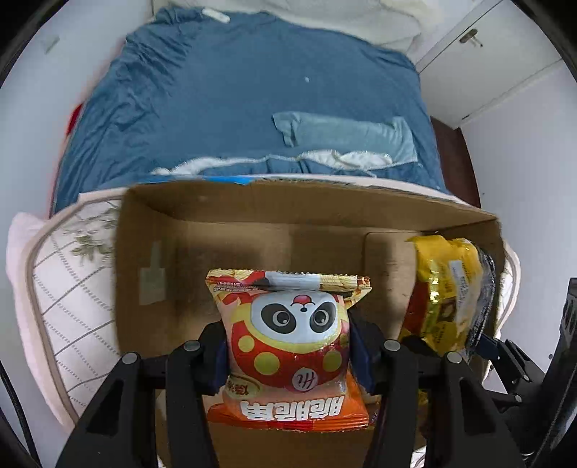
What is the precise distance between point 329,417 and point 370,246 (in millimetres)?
189

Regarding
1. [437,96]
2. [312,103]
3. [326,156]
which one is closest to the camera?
[326,156]

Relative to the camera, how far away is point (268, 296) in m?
0.088

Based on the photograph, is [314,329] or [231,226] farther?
[231,226]

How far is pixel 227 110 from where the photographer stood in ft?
1.940

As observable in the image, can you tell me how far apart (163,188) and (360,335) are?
0.137 metres

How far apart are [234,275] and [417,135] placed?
37.11 inches

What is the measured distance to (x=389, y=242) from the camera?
0.781ft

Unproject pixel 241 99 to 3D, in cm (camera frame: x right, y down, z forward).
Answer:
(-15.8, -47.4, 60.3)

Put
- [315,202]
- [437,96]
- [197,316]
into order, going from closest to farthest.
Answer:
[315,202], [197,316], [437,96]

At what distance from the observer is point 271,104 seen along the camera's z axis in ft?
2.044

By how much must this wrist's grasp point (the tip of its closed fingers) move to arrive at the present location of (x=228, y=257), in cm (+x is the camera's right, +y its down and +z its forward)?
(-6.1, -2.1, 8.5)

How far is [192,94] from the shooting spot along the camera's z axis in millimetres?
562

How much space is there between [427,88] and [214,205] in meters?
1.917

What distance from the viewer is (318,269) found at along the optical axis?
0.227 m

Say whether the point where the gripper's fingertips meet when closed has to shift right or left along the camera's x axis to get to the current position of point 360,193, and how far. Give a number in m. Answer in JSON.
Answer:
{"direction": "right", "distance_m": 0.048}

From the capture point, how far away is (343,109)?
0.673 meters

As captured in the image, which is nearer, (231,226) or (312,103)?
(231,226)

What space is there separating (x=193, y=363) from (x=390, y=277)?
22.7 cm

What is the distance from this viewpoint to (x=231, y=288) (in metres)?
0.095

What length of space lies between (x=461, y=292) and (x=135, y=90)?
3.064 ft

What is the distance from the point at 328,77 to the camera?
68.0 cm

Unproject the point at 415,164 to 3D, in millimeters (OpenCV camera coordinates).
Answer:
(327, -208, 487)

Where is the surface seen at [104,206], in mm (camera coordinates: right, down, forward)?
(-265, -53, 233)

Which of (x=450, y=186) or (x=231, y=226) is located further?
(x=450, y=186)

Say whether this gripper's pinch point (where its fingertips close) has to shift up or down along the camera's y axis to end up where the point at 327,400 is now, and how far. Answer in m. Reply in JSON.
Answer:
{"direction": "down", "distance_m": 0.032}

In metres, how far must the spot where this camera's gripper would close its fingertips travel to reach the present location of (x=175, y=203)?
0.112
